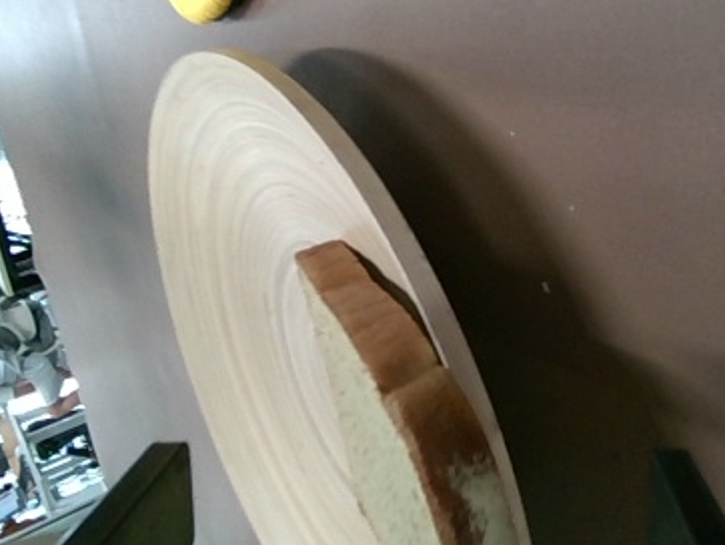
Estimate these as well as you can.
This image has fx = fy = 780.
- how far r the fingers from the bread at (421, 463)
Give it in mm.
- about 14mm
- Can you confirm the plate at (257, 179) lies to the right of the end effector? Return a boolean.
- false
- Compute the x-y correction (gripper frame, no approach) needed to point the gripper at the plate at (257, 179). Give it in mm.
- left 82mm / up 41mm
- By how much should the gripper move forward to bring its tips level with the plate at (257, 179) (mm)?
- about 175mm
